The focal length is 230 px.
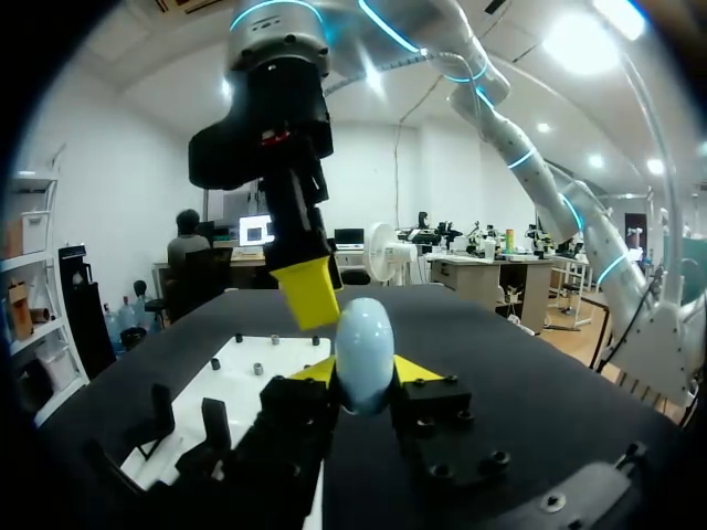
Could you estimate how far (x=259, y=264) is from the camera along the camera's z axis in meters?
1.94

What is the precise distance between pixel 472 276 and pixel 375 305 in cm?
153.1

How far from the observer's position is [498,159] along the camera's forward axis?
270.0 centimetres

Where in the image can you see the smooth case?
[363,340]

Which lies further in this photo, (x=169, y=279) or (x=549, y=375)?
(x=169, y=279)

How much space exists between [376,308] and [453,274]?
1512 mm

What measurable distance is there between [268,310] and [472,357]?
40.7 cm

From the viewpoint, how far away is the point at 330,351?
0.976 feet

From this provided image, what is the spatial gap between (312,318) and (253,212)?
3071 millimetres

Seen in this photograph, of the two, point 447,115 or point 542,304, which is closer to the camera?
point 542,304

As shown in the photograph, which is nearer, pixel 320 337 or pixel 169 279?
pixel 320 337

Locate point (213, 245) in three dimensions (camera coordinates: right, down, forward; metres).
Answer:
(-1.811, -0.291, 2.378)

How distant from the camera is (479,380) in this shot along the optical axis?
21.7 cm

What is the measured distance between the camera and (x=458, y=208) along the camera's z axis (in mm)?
2688

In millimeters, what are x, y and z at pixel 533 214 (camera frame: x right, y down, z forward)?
(2640, -859, 2852)

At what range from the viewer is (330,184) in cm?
268.8

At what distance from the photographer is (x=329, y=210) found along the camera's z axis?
273.1 cm

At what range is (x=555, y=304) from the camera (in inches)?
91.63
